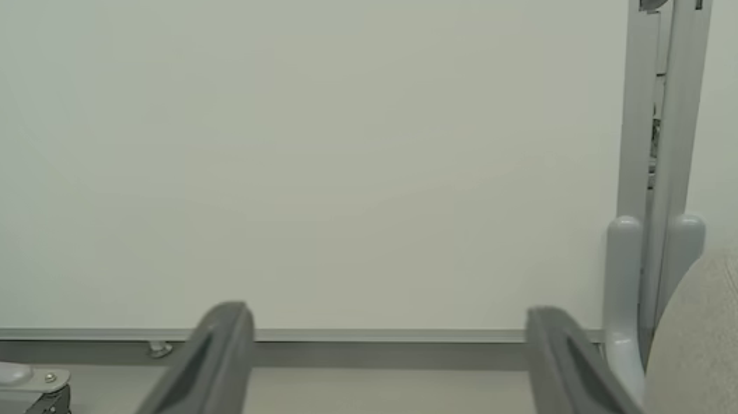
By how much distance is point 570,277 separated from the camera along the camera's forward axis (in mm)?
859

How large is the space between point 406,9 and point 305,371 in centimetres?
52.3

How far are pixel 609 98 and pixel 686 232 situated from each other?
184mm

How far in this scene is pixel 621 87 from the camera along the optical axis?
2.515 ft

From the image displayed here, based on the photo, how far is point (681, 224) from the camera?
798 millimetres

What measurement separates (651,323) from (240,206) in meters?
0.543

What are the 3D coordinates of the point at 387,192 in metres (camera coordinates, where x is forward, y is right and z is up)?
(0.857, 0.021, 0.016)

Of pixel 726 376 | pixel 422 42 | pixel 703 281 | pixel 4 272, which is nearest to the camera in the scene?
pixel 726 376

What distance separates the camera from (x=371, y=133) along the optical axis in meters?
0.832

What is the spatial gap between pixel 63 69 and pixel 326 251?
39.9cm

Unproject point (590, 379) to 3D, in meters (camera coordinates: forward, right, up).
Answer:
(0.094, 0.031, -0.024)

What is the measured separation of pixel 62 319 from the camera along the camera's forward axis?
1.016 m

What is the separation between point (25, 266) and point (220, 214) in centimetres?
32.7

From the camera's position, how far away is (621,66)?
0.759 m

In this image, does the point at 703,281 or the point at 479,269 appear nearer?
the point at 703,281

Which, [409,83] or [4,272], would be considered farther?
[4,272]

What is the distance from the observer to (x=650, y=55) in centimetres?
75.2

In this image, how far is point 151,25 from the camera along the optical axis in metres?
0.824

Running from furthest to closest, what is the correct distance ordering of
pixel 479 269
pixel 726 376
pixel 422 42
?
pixel 479 269
pixel 422 42
pixel 726 376

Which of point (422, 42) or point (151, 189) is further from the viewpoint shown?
point (151, 189)

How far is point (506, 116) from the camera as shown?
79.9cm

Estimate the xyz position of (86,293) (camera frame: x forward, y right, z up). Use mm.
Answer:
(990, -416, -128)

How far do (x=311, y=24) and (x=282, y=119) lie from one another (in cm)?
11.8
